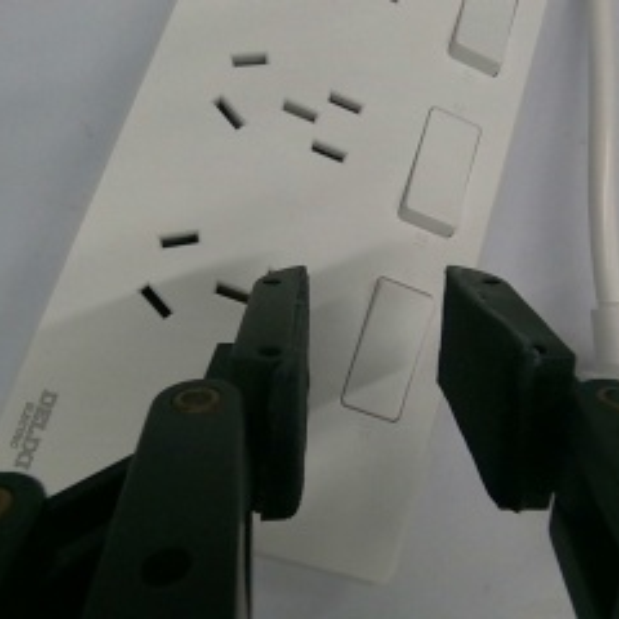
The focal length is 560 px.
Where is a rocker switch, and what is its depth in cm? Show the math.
Position in the image: (385, 349)
Opposite edges: (368, 410), (408, 288)
Size in pixels = √((408 - 368)² + (410 - 288)²) = 128 px
True size ≈ 2.8 cm
Depth = focal length × true size / size in pixels = 560 × 2.8 / 128 = 12.2 cm
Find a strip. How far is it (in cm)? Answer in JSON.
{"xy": [217, 166], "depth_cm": 12.0}
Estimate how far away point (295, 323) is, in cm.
8.4
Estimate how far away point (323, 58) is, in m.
0.128
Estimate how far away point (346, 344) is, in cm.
12.2
